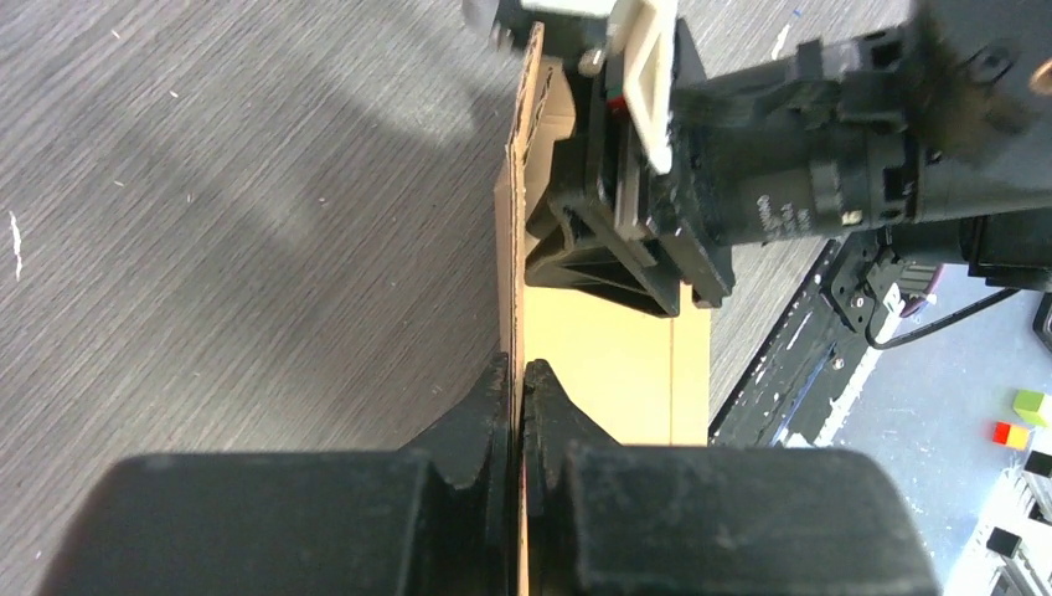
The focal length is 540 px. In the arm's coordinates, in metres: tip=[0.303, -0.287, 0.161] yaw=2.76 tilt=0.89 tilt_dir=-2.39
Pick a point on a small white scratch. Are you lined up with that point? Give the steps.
Small white scratch: at (783, 34)
Where the gripper would land if it went straight down: (392, 313)
Gap right in the picture: about 0.283 m
Gap up in the picture: about 0.187 m
Picture right, in the arm's axes = (cos(yaw), sin(yaw)) = (cos(2.76), sin(2.76)) = (-0.928, 0.372)
Picture up, in the arm's axes = (-sin(yaw), cos(yaw)) = (-0.372, -0.928)
Move = gap right * picture right + gap up * picture up = 0.283 * (-0.928, 0.372) + 0.187 * (-0.372, -0.928) = (-0.332, -0.068) m
New position = tip + move = (0.303, -0.287) + (-0.332, -0.068) = (-0.029, -0.355) m
Length of the move = sqrt((-0.332)^2 + (-0.068)^2) = 0.339 m
Lined up (within 0.02 m)? 0.339 >= 0.02, so no
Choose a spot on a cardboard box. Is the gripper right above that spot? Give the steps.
Cardboard box: at (625, 356)
Where the gripper would land if it went straight down: (392, 313)
Gap right in the picture: about 0.133 m
Gap up in the picture: about -0.032 m
Picture right, in the arm's axes = (cos(yaw), sin(yaw)) = (cos(2.76), sin(2.76)) = (-0.928, 0.372)
Picture up, in the arm's axes = (-sin(yaw), cos(yaw)) = (-0.372, -0.928)
Move = gap right * picture right + gap up * picture up = 0.133 * (-0.928, 0.372) + (-0.032) * (-0.372, -0.928) = (-0.112, 0.079) m
New position = tip + move = (0.303, -0.287) + (-0.112, 0.079) = (0.191, -0.208) m
Length of the move = sqrt((-0.112)^2 + 0.079^2) = 0.137 m
Lined up (within 0.02 m)? 0.137 >= 0.02, so no
